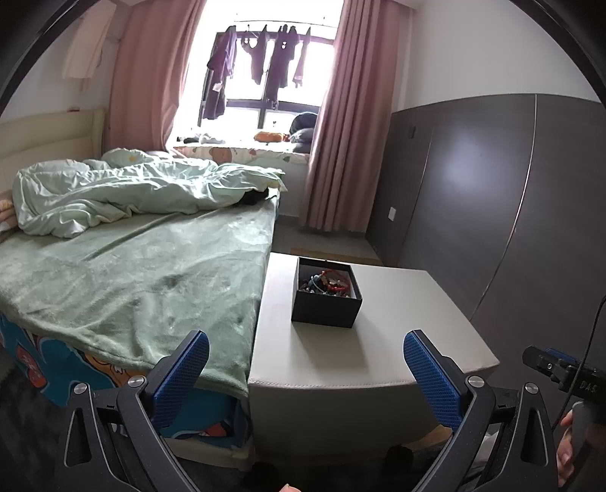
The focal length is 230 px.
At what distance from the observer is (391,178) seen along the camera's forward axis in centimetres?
159.5

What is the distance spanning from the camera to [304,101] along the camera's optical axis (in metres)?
2.228

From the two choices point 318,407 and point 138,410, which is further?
point 318,407

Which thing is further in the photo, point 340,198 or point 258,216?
point 340,198

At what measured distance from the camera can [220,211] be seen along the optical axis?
0.783 metres

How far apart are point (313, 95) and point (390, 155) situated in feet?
4.354

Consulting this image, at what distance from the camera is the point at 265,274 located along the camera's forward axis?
50.0 centimetres

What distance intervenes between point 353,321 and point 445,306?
26.0 centimetres

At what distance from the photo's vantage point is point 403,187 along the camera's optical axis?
1.412 metres

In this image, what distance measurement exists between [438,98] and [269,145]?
163.3cm

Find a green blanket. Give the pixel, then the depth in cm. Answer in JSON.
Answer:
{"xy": [125, 280], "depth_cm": 34.5}

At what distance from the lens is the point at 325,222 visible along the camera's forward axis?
1892mm

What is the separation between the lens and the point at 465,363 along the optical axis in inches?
11.80

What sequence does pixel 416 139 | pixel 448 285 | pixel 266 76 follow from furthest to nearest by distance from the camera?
pixel 266 76, pixel 416 139, pixel 448 285

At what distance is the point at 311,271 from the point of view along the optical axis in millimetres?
443

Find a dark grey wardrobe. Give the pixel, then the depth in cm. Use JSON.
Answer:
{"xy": [492, 197], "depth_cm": 66.0}

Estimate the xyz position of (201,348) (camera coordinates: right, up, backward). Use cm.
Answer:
(-4.9, -4.0, -9.7)

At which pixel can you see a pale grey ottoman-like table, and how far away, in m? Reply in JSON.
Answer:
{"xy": [398, 341], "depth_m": 0.349}

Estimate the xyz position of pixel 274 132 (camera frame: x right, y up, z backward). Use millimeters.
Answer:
(-324, 1415, -2222)

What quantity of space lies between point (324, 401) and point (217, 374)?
5.44 inches

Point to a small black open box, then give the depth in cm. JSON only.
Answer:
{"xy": [326, 299], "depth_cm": 34.1}
